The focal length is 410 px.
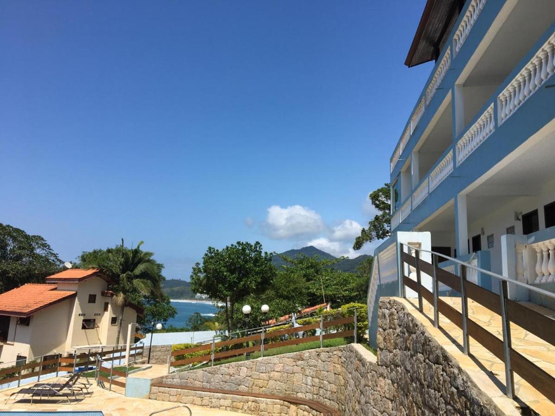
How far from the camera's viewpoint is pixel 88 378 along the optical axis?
20328 mm

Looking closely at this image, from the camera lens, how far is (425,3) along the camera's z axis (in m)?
15.2

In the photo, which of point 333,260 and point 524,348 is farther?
point 333,260

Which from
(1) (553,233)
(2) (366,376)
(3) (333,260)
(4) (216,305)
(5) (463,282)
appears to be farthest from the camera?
(3) (333,260)

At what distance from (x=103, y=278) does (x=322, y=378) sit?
2374 centimetres

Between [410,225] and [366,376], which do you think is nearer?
[366,376]

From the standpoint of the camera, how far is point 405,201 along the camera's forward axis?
55.4 ft

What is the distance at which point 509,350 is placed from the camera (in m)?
3.49

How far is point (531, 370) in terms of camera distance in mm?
3279

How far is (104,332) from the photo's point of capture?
30.5 meters

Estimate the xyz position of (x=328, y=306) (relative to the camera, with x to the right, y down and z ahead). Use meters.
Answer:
(2.86, 5.55, 23.33)

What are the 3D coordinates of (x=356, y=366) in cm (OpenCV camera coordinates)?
(180, 363, 944)

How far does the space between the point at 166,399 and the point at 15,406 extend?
524cm

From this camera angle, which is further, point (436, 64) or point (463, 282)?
point (436, 64)

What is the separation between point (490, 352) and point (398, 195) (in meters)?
15.4

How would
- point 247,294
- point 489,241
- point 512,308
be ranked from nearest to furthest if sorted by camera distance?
point 512,308
point 489,241
point 247,294

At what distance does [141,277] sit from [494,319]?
2858cm

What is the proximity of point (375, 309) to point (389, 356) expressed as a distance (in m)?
4.53

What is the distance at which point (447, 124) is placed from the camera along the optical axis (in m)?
13.6

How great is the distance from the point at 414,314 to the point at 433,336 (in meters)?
0.97

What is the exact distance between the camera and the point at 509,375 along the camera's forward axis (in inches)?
135

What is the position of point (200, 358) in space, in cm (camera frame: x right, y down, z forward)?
(-302, 595, 1627)

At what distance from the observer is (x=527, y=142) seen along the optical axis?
23.3 feet
